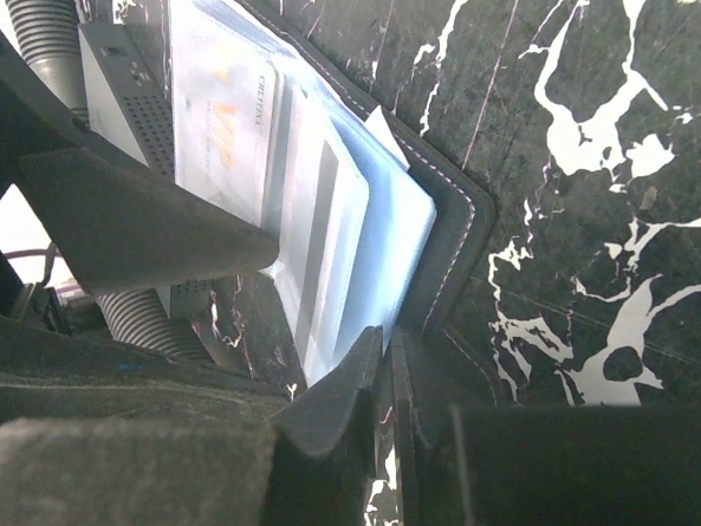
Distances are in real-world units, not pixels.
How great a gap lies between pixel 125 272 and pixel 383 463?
0.12 meters

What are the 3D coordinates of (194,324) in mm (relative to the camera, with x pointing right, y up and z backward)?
(-110, -44, -375)

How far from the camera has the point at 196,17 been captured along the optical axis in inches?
7.44

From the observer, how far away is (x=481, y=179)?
4.65 inches

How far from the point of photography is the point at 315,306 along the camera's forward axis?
0.598 ft

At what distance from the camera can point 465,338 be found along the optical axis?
5.39 inches

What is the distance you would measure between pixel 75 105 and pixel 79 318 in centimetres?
18.9

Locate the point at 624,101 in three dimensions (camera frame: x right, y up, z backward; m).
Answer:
(0.048, 0.028, -0.086)

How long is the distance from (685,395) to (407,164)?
0.08m

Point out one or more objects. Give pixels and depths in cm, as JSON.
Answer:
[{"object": "open black stitched card holder", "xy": [465, 216], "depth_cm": 11.8}]

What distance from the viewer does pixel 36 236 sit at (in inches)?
19.91

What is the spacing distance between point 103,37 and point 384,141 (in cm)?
27.0

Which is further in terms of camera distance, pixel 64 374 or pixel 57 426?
pixel 64 374

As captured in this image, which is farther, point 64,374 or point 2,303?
point 2,303

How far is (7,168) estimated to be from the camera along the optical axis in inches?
6.96

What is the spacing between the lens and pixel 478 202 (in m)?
0.12

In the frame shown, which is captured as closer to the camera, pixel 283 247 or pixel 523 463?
pixel 523 463

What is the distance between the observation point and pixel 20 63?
0.565ft
